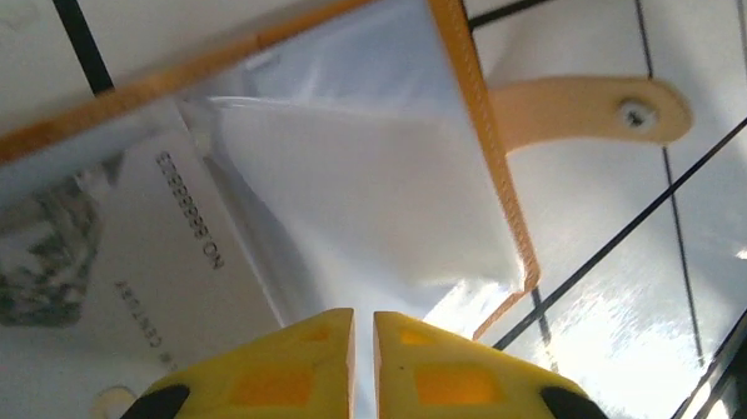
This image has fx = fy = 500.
1. alignment move for the grey credit card at (147,252)?
[1] right by 1.6 in; up by 0.6 in
[2] left by 1.6 in; up by 0.6 in
[2] left by 1.6 in; up by 0.6 in
